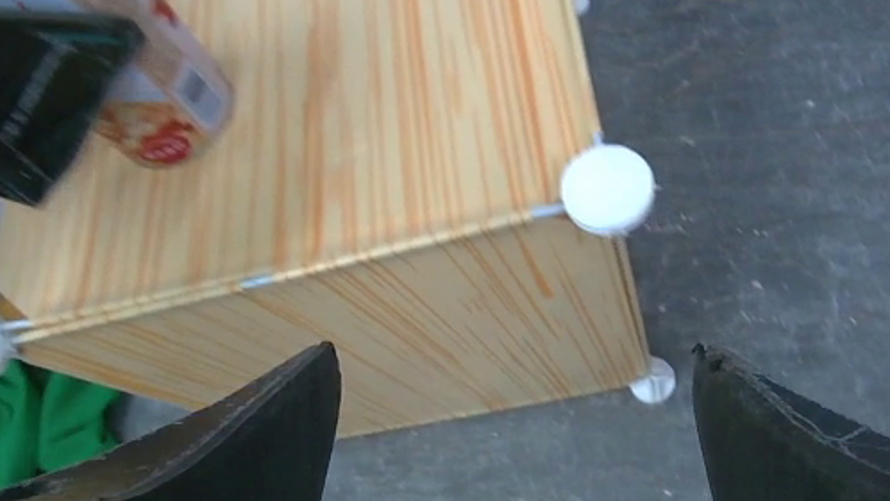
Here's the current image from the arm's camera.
Is the white knob near (606,181) located on the left relative to the gripper in this image? Return a boolean.
Answer: False
From the camera, how far is the white knob near (606,181)? No need to be exact.
Answer: Roughly 0.27 m.
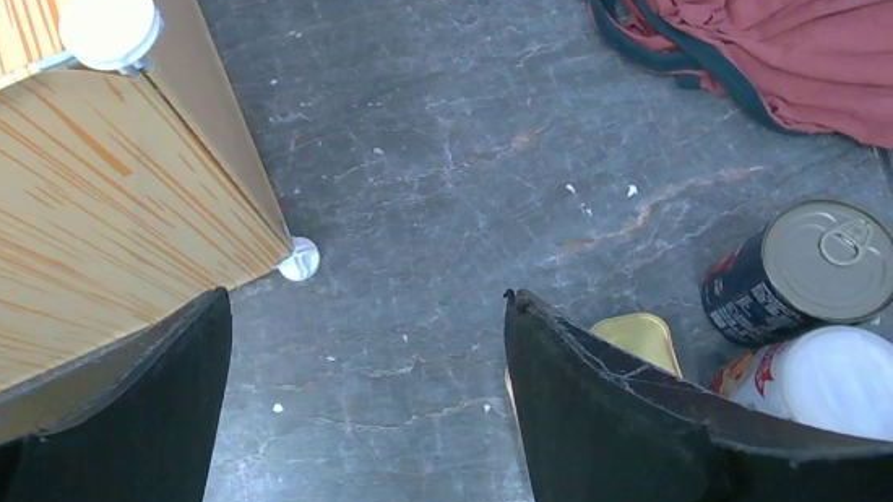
Is the white-lidded can near (825,377) located on the left relative to the gripper in this image? Return a boolean.
Answer: False
From the camera, how far is the dark round can near (815,267)? No need to be exact.
Answer: Roughly 0.36 m.
